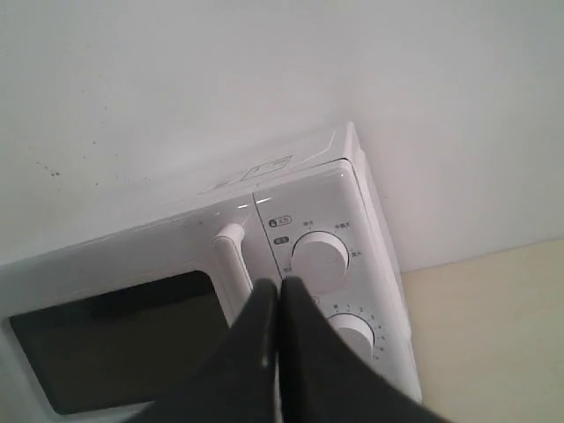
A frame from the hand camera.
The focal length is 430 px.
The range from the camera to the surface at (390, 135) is 24.2in.
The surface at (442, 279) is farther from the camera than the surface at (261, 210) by 11.1in.
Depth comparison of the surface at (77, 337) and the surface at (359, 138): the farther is the surface at (359, 138).
